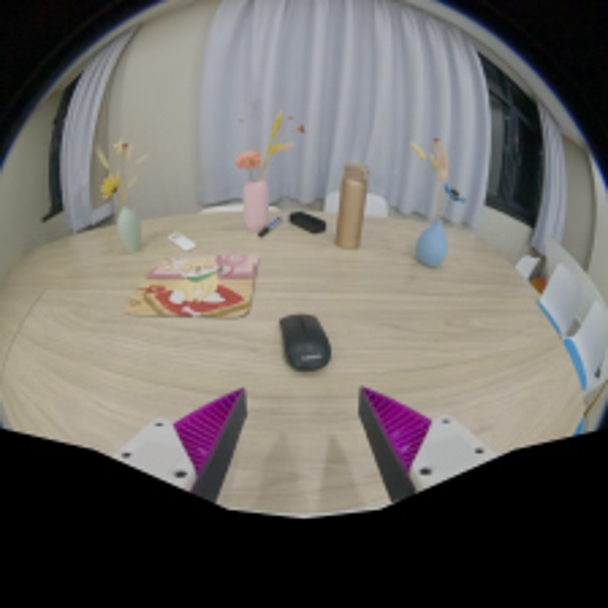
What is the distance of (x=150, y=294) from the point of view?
0.397 metres

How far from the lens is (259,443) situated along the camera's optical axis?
0.711ft

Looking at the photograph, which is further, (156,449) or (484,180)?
(484,180)

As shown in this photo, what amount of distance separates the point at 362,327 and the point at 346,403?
0.459 feet

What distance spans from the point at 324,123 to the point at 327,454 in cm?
124.8

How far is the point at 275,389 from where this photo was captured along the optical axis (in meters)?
0.274

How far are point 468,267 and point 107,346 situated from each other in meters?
0.903

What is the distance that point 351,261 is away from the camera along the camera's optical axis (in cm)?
53.7

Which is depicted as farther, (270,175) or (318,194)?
(318,194)

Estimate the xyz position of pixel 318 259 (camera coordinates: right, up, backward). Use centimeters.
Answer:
(3.3, 10.1, -53.8)

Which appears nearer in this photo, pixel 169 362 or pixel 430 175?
pixel 169 362

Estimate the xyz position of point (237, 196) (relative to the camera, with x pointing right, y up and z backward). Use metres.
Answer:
(-0.356, 0.566, -1.141)

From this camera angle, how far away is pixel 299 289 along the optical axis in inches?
17.38

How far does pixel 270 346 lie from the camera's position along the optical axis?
328mm

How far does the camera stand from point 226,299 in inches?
15.71

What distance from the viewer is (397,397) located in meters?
0.270

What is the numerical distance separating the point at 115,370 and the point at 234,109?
1.179 m

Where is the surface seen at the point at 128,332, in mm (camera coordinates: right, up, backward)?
(-296, -49, -317)

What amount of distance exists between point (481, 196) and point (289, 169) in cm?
121.5

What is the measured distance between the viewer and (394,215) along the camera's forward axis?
1244 mm

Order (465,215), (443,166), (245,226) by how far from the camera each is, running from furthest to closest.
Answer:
(465,215), (245,226), (443,166)

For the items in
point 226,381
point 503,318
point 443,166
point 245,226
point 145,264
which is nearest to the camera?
point 226,381

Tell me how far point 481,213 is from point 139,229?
1884 mm
